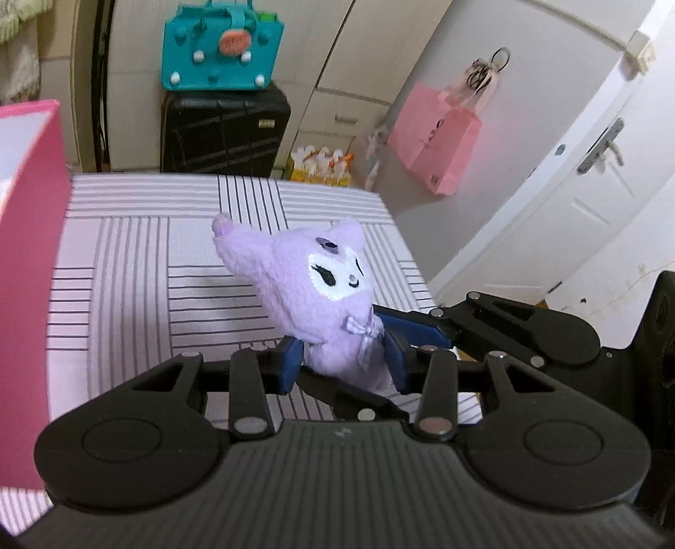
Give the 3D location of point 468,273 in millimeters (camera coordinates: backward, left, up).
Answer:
(-1048, -449, -46)

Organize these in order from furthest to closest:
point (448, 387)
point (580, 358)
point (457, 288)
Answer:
point (457, 288), point (580, 358), point (448, 387)

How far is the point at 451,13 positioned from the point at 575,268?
1329 millimetres

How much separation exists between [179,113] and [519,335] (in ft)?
2.67

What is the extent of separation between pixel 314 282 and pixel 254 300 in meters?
0.15

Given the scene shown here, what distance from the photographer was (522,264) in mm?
1083

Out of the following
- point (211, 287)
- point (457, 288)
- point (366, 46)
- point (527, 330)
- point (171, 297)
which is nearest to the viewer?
point (527, 330)

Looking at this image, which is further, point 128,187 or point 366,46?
point 366,46

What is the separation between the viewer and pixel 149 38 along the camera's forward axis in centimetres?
58.9

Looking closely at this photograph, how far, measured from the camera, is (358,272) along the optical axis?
0.16m

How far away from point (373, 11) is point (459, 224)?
750mm

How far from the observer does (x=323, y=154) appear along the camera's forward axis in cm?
122.1

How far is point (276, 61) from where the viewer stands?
84.2 cm

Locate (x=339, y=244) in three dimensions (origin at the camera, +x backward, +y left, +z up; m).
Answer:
(-0.165, 0.001, 0.008)

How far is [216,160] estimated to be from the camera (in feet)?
2.67

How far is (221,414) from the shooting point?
196mm

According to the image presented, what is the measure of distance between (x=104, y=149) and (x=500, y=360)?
1.23m

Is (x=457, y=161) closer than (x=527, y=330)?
No

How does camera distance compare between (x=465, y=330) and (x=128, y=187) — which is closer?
(x=465, y=330)

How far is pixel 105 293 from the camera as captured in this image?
0.678 ft

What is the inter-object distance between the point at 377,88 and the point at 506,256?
77.9 cm

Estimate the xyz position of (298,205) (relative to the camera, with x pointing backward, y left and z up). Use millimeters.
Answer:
(-363, 49, 65)

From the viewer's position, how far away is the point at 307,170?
1177 millimetres
